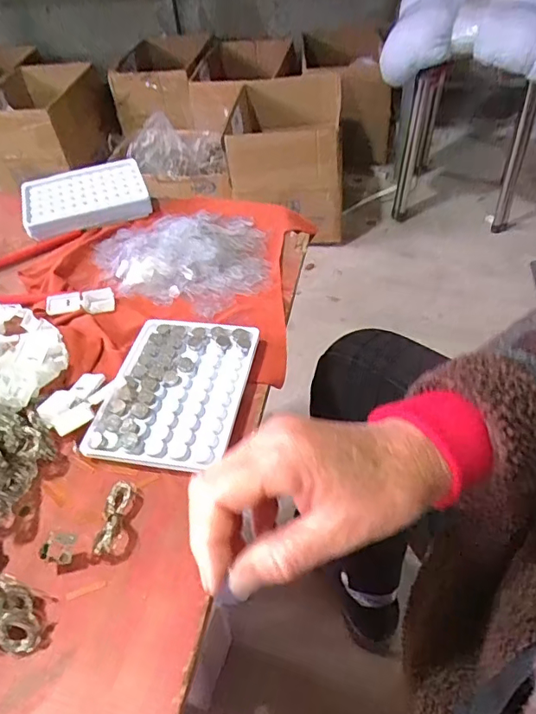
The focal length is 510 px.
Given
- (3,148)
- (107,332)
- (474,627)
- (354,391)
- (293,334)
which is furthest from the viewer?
(3,148)

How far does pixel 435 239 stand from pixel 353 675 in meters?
1.076

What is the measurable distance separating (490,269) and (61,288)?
3.765ft

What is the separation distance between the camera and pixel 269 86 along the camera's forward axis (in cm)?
147.2

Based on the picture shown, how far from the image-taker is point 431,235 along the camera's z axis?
4.613 feet

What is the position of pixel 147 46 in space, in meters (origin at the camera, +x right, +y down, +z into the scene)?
(-0.509, -1.313, 2.139)

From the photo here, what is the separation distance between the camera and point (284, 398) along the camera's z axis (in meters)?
1.005

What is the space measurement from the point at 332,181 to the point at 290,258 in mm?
872

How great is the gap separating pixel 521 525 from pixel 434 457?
174mm

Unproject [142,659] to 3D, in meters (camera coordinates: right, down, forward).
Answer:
(-0.063, 0.152, 0.253)

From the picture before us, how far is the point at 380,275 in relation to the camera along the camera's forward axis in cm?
126.8

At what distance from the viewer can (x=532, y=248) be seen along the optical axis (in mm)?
1340

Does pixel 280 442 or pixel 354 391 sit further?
pixel 354 391

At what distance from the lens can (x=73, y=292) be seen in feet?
1.508

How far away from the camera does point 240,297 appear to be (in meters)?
0.448

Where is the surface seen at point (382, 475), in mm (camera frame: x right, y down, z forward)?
(54, 56, 239)

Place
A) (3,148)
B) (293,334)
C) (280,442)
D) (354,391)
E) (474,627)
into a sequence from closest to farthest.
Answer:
(280,442)
(474,627)
(354,391)
(293,334)
(3,148)

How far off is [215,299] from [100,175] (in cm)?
25.0

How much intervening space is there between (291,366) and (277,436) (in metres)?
0.872

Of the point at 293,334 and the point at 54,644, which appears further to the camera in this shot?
the point at 293,334

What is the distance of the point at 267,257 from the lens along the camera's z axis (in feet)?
1.611

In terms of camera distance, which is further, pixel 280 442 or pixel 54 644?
pixel 54 644

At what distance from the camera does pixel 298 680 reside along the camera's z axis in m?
0.699
